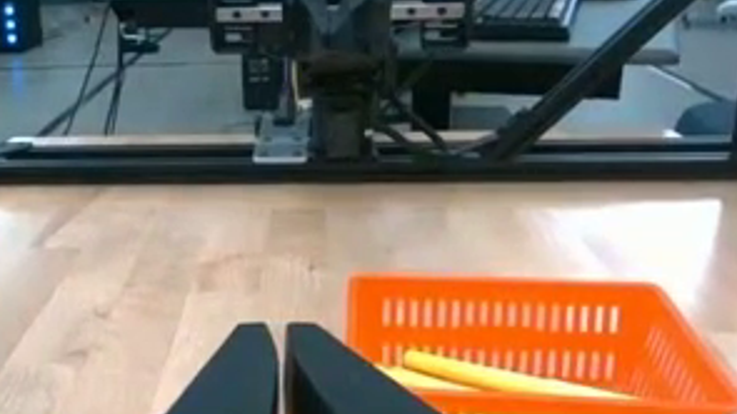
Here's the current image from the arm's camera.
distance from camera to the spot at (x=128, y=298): 52.7cm
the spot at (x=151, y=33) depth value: 121.7cm
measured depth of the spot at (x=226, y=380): 8.4cm
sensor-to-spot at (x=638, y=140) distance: 82.8cm
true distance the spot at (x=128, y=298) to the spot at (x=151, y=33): 78.5cm
